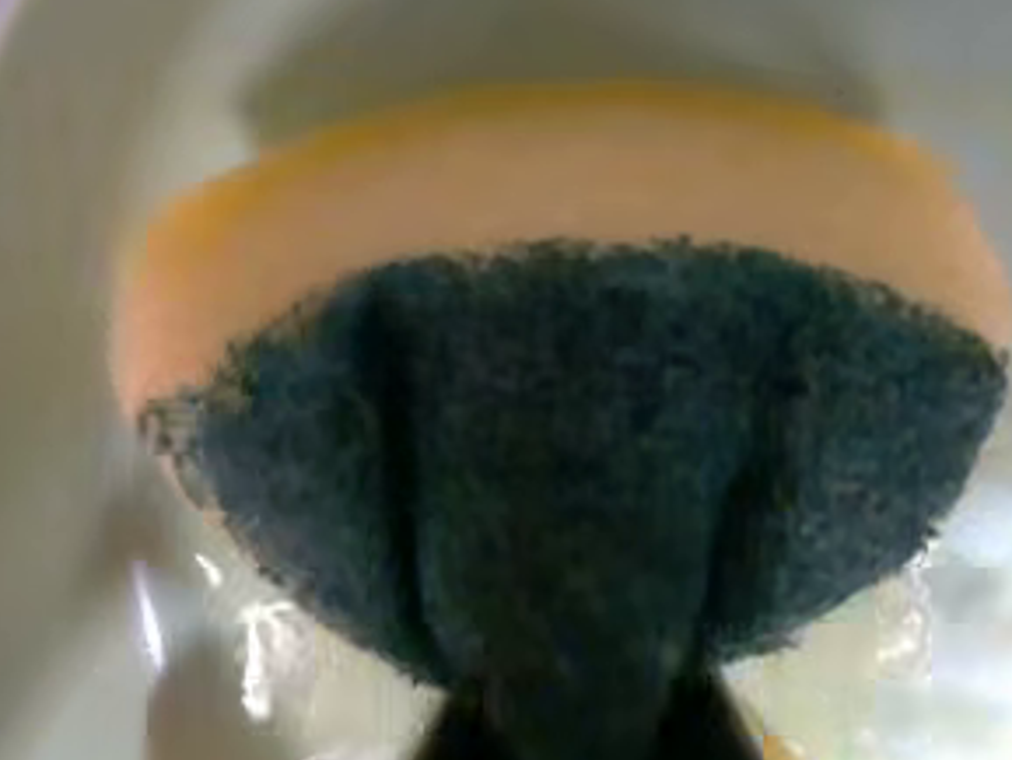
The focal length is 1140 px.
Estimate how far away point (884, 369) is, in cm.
8.7
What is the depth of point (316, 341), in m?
0.082
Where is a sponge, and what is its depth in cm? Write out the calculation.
Location: (562, 344)
Opposite edges: (312, 610), (812, 110)
Size in the image = √((812 - 312)² + (610 - 110)²) = 707 px
Physical size ≈ 5.3 cm
Depth = focal length · physical size / size in the image = 1140 · 5.3 / 707 = 8.5 cm
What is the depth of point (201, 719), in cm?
10.6
